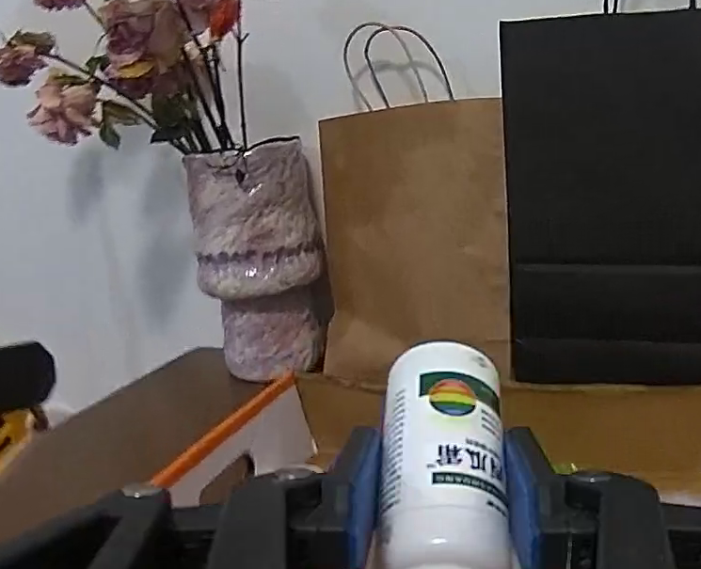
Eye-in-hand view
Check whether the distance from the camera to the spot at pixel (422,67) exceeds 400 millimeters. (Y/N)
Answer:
Y.
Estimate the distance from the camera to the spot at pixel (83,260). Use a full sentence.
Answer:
From the lens, the spot at pixel (83,260) is about 997 millimeters away.
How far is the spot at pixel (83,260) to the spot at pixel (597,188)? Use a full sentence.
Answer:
The distance from the spot at pixel (83,260) to the spot at pixel (597,188) is 761 millimeters.
